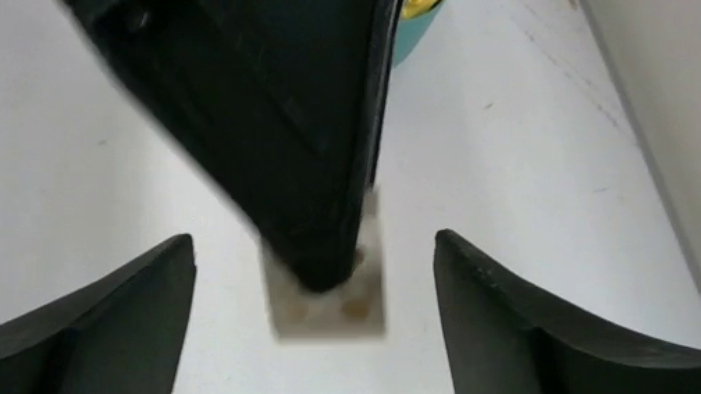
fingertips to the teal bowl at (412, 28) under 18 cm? no
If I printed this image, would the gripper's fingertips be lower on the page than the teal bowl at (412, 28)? yes
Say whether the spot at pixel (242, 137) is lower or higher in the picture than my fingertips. higher
